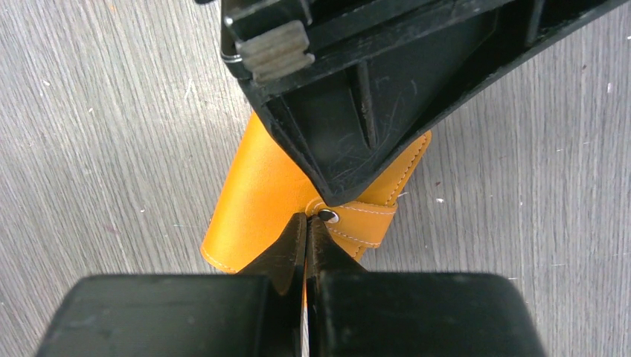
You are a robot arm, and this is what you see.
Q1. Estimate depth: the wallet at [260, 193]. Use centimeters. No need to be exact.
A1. 14 cm

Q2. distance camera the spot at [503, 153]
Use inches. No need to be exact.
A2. 6 in

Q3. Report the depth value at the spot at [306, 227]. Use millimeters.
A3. 126 mm

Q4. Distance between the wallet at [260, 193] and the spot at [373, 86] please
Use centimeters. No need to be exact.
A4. 8 cm

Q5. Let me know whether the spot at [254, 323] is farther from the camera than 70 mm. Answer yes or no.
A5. No

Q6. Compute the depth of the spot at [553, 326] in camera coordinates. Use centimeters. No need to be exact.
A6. 18 cm

